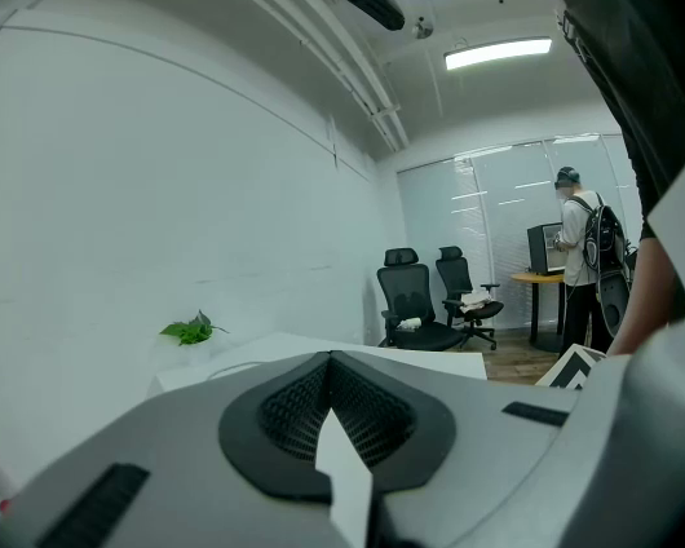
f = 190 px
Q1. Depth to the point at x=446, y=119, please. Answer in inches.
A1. ~86.2 in.

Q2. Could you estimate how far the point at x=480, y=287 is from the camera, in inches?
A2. ~91.3 in.

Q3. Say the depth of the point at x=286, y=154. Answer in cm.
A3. ~114.0 cm.

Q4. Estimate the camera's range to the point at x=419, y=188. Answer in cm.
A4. ~254.0 cm.

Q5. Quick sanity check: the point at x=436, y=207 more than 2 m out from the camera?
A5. Yes.

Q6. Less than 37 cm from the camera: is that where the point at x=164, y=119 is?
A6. No.

